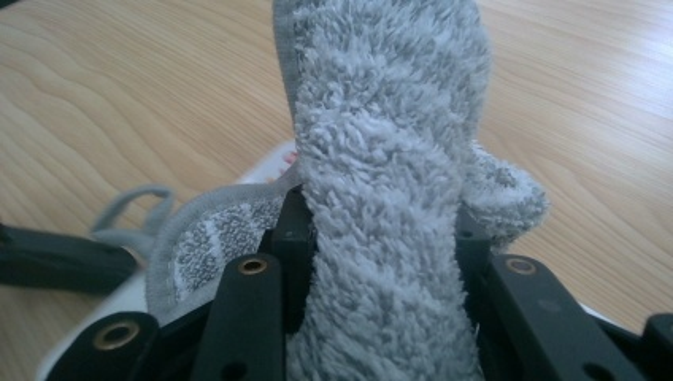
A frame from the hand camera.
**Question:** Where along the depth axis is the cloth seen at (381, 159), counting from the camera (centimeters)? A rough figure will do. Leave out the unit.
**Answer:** 7

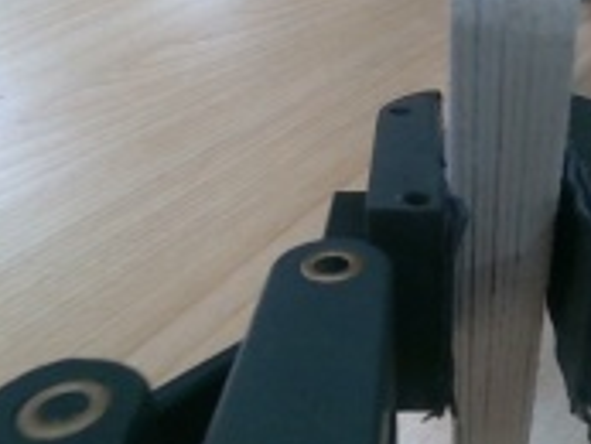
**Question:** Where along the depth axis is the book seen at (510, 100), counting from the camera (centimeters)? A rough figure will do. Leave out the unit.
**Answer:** 7

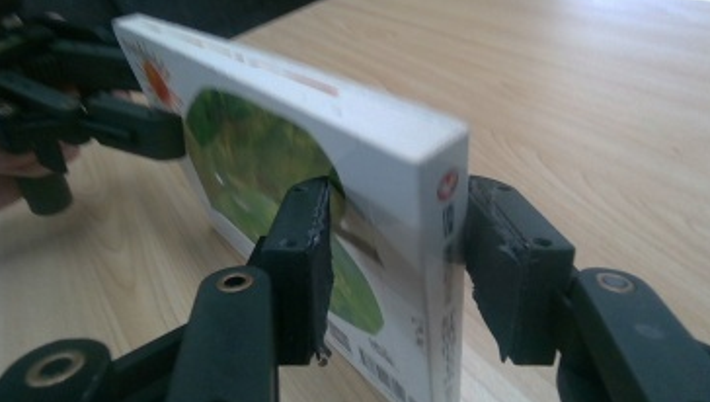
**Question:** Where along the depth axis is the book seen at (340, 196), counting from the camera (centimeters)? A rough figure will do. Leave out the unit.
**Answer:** 10

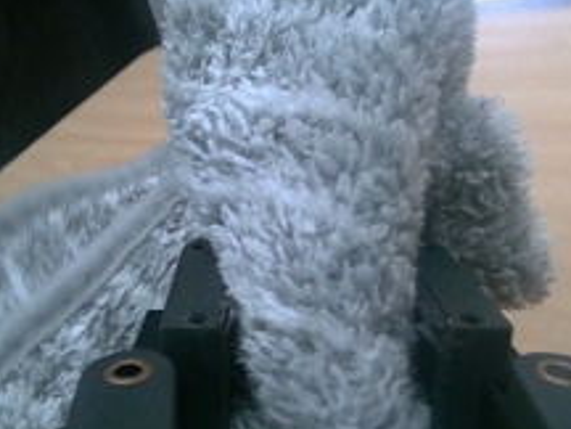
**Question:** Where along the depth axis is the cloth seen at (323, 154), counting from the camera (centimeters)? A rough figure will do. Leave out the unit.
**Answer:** 8

